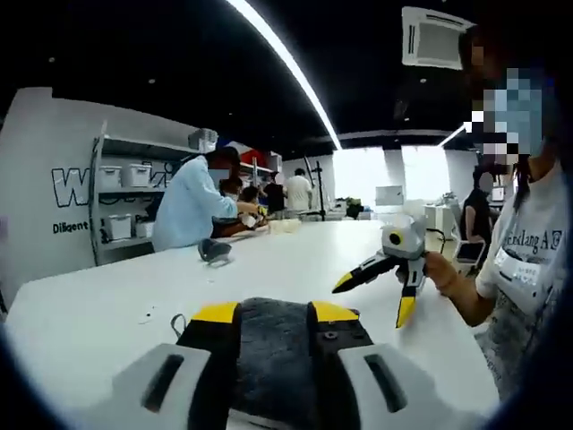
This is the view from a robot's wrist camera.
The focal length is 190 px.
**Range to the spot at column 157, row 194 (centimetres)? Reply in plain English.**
Around 222.6 cm.

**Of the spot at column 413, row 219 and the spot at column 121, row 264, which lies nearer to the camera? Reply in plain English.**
Going with the spot at column 413, row 219.

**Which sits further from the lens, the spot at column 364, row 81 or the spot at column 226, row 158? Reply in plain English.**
The spot at column 364, row 81 is farther.

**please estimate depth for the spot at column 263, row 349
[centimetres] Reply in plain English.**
Somewhere near 16.1 cm.

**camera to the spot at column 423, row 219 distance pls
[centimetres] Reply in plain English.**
I'd estimate 25.0 cm.

